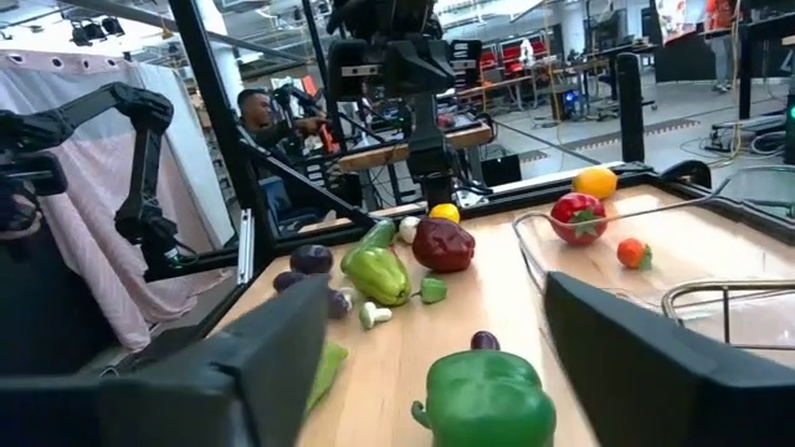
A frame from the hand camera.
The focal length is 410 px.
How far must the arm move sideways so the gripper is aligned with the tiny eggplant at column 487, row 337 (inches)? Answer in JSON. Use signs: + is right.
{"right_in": 3}
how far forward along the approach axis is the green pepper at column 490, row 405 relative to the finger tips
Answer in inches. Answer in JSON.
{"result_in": 3}
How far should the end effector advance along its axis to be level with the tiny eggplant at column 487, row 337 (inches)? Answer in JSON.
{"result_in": 8}
